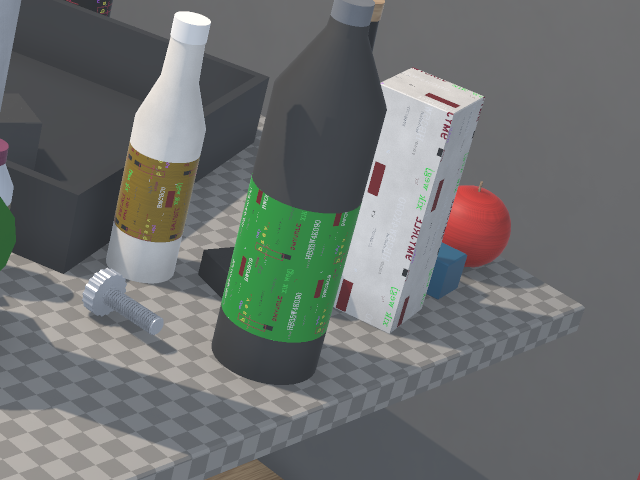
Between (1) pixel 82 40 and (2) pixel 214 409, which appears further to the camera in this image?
(1) pixel 82 40

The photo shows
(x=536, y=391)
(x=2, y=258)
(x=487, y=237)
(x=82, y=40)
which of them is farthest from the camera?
(x=536, y=391)

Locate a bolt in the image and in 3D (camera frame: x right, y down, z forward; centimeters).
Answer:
(113,298), at (-16.6, 4.7, 133.4)

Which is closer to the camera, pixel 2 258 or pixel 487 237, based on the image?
pixel 2 258

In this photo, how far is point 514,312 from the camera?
1533 mm

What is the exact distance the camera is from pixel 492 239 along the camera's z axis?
1556 millimetres

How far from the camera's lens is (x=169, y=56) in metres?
1.35

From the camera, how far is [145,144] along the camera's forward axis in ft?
4.48

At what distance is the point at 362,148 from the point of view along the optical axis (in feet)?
4.07

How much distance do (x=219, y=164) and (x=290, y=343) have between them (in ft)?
1.33

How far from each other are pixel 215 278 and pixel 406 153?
19.9cm

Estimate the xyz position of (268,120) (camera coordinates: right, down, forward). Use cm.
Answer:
(-3.9, -9.0, 125.2)

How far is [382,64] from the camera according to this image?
6.834ft

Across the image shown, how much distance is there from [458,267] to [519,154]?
1.551 feet

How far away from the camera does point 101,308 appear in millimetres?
1344

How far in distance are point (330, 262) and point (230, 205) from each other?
0.33 m

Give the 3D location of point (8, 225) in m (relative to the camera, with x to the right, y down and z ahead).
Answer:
(-0.226, -0.011, 1.204)

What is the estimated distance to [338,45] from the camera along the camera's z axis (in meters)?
1.22

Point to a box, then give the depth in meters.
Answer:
[407, 197], 1.391 meters
